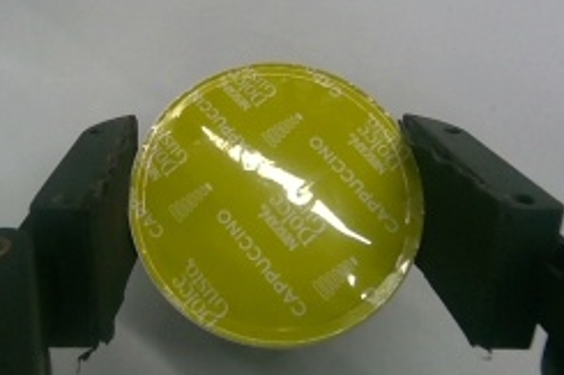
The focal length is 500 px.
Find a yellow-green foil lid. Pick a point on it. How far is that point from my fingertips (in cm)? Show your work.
Where the fingertips would meet: at (264, 153), depth ~ 11.2 cm
Yellow-green foil lid: at (277, 187), depth ~ 8.8 cm
Forward = object depth - fingertip depth = 8.8 - 11.2 = -2.4 cm
Right of the fingertips ~ 0.0 cm
Down from the fingertips ~ 0.5 cm
Distance = sqrt(forward**2 + right**2 + down**2) = sqrt((-2.4)**2 + 0.0**2 + 0.5**2) = 2.5 cm
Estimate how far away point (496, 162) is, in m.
0.08
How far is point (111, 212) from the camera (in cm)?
7.8
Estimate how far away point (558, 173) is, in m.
0.14
